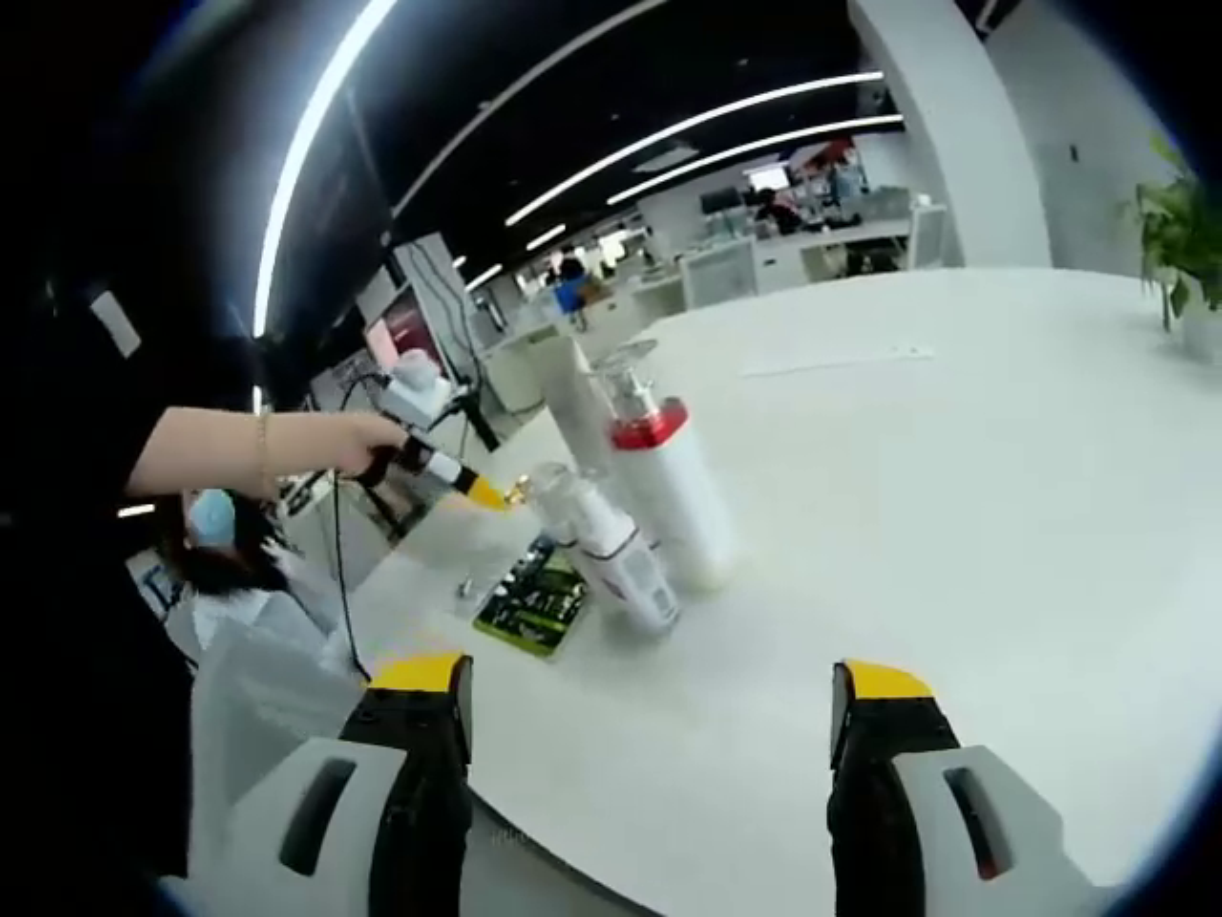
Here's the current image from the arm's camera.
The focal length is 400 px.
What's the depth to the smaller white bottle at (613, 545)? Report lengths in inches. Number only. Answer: 8.3
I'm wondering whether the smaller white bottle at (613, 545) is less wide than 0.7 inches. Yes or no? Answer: no
